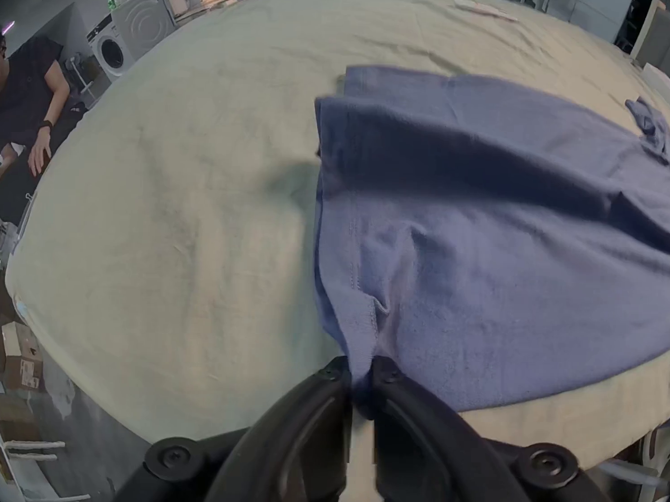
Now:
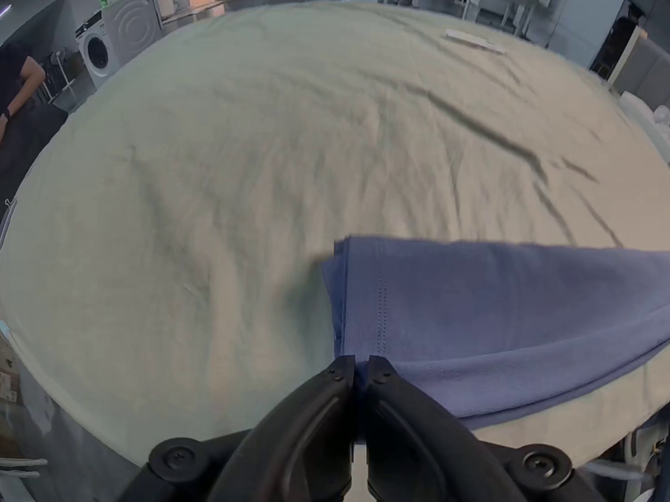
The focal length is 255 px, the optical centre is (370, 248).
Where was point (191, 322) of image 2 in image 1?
[177, 280]
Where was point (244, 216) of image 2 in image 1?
[234, 176]
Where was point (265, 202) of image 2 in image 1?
[255, 162]
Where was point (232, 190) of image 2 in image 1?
[226, 154]
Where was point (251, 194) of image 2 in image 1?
[242, 156]
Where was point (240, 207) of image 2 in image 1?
[231, 169]
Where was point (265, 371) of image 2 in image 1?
[240, 326]
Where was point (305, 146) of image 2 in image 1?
[299, 108]
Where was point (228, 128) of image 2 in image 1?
[227, 100]
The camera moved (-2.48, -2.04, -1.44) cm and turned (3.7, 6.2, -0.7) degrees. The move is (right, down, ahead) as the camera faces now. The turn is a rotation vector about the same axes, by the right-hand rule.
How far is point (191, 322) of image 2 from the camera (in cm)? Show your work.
Same point in image 1: (177, 280)
Lens distortion: too large to triangulate
Depth by eye ≈ 13.3 cm
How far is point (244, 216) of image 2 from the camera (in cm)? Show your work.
Same point in image 1: (234, 176)
Lens distortion: too large to triangulate
Depth by eye ≈ 17.3 cm
